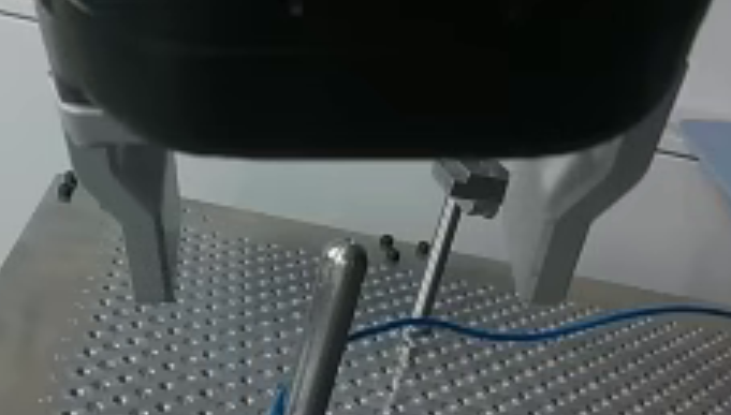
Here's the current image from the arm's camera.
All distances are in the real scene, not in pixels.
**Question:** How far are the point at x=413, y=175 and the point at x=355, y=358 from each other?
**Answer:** 69.0 cm

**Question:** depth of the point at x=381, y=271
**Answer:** 68.6 cm

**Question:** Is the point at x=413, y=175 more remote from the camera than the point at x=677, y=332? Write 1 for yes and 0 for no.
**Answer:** 1

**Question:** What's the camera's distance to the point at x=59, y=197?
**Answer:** 66.5 cm

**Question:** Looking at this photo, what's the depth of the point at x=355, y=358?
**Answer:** 54.7 cm

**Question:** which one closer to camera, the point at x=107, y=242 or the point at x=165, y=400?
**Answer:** the point at x=165, y=400

